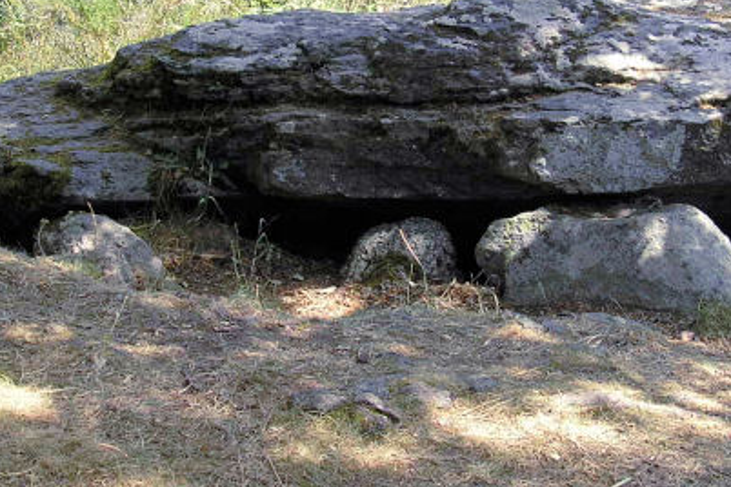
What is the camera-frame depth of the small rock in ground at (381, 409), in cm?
266.8
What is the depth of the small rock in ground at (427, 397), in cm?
279.1
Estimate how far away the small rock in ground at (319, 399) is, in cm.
267.6
